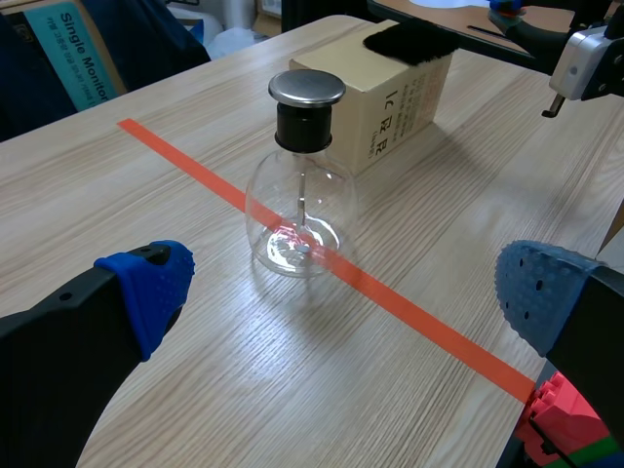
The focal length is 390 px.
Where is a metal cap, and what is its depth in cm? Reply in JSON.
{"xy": [297, 88], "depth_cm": 23.6}
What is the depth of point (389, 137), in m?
0.44
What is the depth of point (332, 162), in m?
0.28
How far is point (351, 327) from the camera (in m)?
0.30
